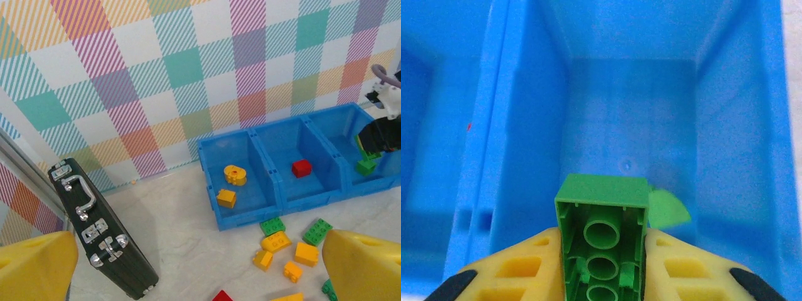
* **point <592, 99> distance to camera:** 24 centimetres
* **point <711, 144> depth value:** 19 centimetres
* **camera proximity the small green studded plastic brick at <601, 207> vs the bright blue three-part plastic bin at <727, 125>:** the small green studded plastic brick
